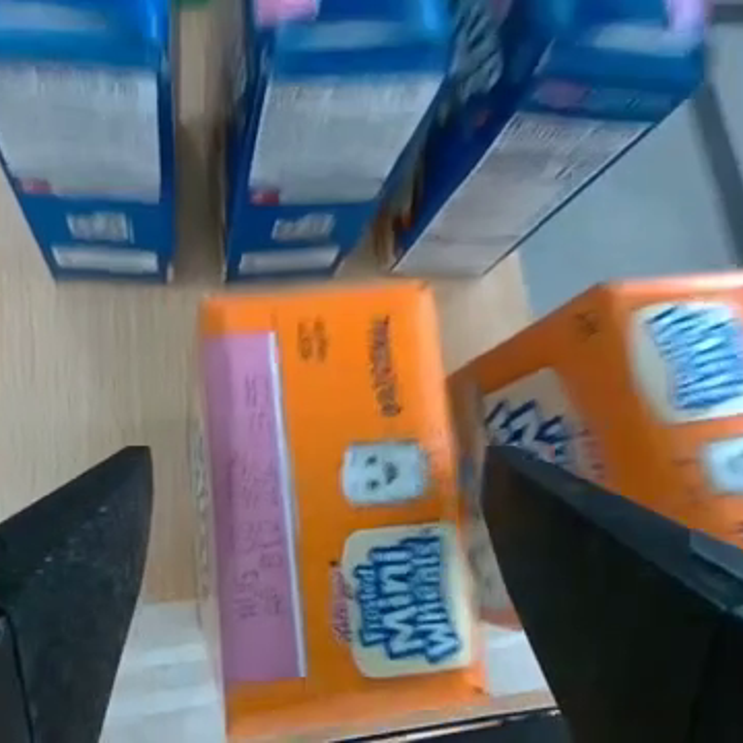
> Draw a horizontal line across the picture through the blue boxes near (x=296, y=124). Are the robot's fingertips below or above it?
below
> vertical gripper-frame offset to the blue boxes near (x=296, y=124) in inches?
up 2.1 inches
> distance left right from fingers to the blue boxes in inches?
left 0.2 inches
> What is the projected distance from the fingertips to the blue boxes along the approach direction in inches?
2.4 inches
